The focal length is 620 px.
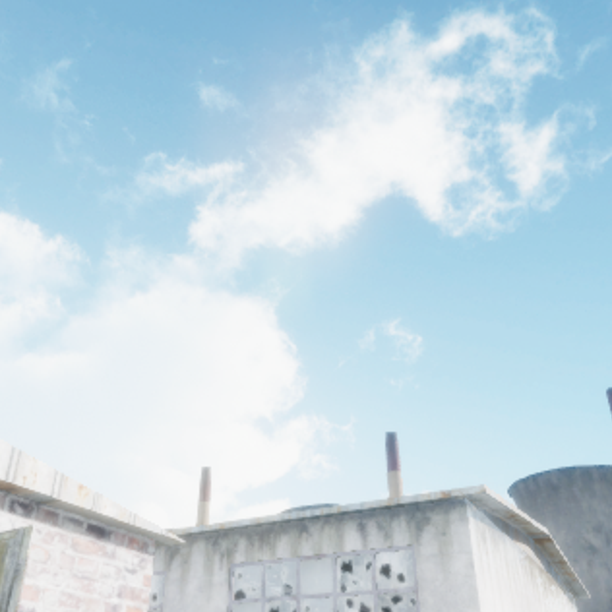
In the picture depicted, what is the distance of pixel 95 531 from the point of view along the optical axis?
622 cm

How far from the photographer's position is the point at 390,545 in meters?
15.5

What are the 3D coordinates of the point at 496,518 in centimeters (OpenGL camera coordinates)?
(542, -626, -1773)

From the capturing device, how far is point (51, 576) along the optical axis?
5.57 metres

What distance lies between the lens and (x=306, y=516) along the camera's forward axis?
1653 cm

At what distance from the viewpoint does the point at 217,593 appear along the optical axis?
55.9ft

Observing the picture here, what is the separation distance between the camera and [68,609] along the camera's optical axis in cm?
562

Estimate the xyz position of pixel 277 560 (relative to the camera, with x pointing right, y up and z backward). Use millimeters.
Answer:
(-828, -7277, -16751)

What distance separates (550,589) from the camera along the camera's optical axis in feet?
73.6

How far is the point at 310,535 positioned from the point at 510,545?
6.26 meters

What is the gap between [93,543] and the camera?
6143 millimetres

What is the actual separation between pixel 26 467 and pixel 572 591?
27.5 metres

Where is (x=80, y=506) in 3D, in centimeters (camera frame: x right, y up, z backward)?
(-225, -203, -584)

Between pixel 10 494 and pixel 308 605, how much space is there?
29.2 metres

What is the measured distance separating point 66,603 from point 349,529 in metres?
11.6

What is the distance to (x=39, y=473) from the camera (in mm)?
5535

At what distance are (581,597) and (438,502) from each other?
1647cm
